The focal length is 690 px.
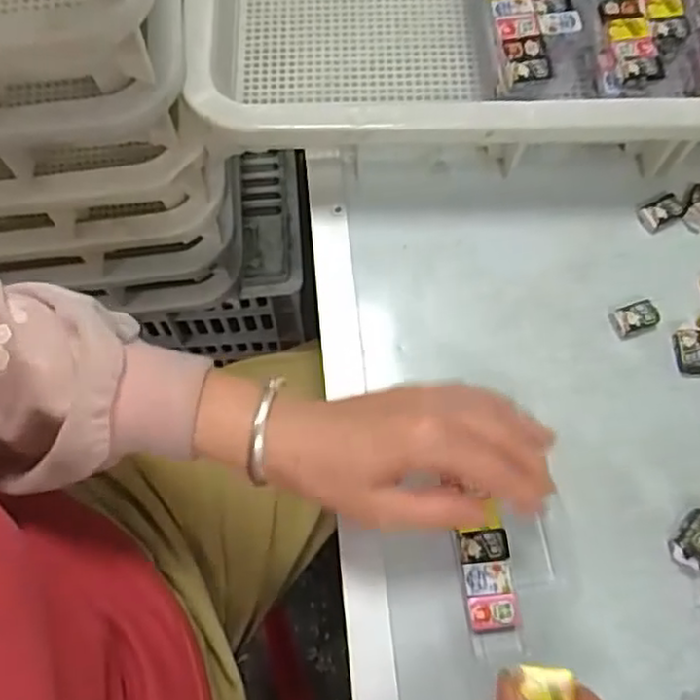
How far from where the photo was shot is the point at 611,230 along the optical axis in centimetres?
47.0

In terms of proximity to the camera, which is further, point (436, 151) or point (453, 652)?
point (436, 151)

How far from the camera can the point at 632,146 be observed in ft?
1.59

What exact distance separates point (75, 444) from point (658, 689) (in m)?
0.32

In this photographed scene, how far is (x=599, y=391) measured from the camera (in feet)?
1.41

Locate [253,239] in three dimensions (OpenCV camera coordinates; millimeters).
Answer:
(-103, -117, 732)

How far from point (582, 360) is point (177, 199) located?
1.033ft

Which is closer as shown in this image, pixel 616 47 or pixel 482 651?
pixel 482 651

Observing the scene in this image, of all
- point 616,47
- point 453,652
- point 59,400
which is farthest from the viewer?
point 616,47

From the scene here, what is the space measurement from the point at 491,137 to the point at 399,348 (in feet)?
0.46

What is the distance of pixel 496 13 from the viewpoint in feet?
1.52

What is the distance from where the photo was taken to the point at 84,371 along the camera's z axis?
31.5 cm

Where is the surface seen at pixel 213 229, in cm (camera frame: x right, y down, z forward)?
(-11.0, -9.6, 55.3)

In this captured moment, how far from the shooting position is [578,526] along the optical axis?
396 mm

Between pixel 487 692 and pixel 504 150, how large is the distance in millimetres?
344

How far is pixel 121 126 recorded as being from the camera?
0.42 metres

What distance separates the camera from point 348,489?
32.7cm

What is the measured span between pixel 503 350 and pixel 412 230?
10.3 centimetres

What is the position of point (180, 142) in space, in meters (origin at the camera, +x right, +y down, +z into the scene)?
(-0.114, -0.138, 0.463)

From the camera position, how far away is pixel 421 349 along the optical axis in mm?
439

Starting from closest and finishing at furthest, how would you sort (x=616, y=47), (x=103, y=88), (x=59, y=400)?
1. (x=59, y=400)
2. (x=103, y=88)
3. (x=616, y=47)

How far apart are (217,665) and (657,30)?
49.0 centimetres

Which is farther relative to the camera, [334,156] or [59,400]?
[334,156]
